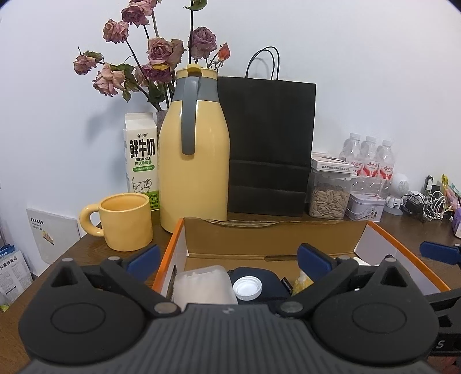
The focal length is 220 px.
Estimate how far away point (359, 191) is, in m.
0.546
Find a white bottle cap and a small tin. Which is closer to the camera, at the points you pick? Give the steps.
White bottle cap: pixel (247, 288), depth ≈ 20.9 cm
Small tin: pixel (364, 206), depth ≈ 47.8 cm
Depths: 20.9 < 47.8
Answer: white bottle cap
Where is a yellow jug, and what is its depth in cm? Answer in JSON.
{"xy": [194, 161], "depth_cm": 35.3}
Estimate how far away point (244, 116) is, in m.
0.473
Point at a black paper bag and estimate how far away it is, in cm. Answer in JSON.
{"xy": [271, 144], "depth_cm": 48.0}
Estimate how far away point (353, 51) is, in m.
0.471
